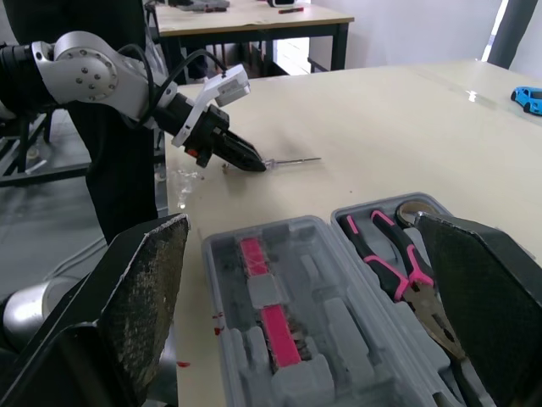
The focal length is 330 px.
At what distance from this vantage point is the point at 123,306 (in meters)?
0.061

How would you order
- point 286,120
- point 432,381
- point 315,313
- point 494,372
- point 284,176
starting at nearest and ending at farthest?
point 494,372, point 432,381, point 315,313, point 284,176, point 286,120

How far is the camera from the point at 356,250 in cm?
30.3

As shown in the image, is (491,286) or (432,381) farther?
(432,381)

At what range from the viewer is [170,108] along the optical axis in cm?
38.3

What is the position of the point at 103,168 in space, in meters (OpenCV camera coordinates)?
(-0.418, -0.082, 0.833)

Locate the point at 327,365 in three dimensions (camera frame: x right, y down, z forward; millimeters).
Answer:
(37, 108, 216)

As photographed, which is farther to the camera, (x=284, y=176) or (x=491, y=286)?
(x=284, y=176)

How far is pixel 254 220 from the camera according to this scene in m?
0.360

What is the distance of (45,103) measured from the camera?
1.113ft

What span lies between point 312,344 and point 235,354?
54mm

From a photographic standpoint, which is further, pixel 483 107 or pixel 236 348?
pixel 483 107

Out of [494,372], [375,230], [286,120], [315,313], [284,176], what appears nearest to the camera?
[494,372]

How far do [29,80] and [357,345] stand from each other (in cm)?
37.6

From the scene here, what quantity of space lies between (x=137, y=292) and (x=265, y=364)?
18.3 cm

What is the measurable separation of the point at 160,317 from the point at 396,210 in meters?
0.304

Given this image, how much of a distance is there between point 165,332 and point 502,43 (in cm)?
102.6

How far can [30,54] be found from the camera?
1.033 feet

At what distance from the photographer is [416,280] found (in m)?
0.268

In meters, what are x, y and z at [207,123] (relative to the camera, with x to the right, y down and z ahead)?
(-0.075, -0.092, 0.393)

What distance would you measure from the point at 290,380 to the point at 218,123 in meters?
0.290

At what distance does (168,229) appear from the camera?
8.8 centimetres

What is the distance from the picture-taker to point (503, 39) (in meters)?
0.803
